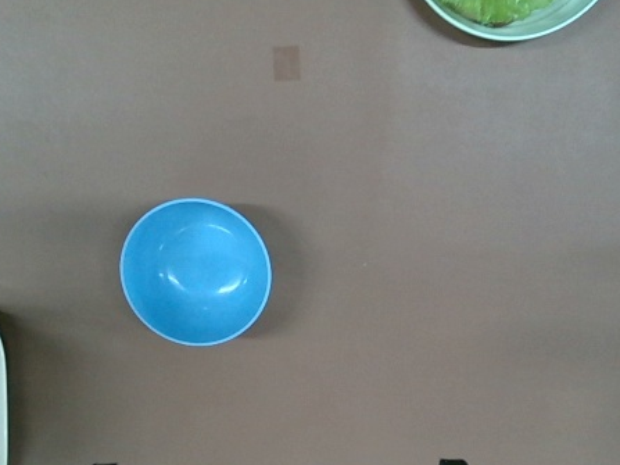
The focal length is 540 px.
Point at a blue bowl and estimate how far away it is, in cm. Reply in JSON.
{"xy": [196, 268], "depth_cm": 52.5}
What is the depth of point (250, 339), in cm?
55.0
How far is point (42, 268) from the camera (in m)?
0.54
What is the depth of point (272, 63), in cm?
48.9
